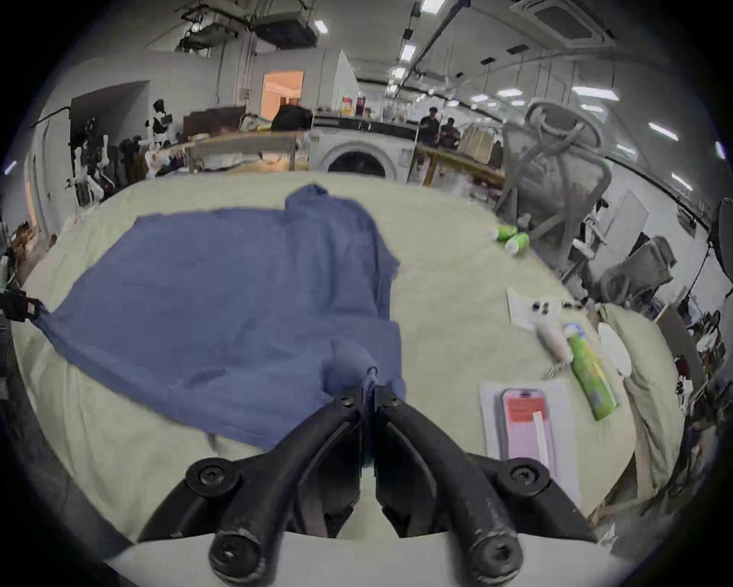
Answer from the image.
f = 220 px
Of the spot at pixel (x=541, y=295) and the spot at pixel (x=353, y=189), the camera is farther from the spot at pixel (x=353, y=189).
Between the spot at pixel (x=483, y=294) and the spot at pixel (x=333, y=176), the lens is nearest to the spot at pixel (x=483, y=294).
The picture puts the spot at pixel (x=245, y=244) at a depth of 32.4 centimeters.
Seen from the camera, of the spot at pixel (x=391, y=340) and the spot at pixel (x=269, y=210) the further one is the spot at pixel (x=269, y=210).
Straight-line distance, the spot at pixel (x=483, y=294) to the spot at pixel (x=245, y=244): 40.9 centimeters.
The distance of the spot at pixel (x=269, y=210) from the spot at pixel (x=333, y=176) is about 47.3 centimeters.
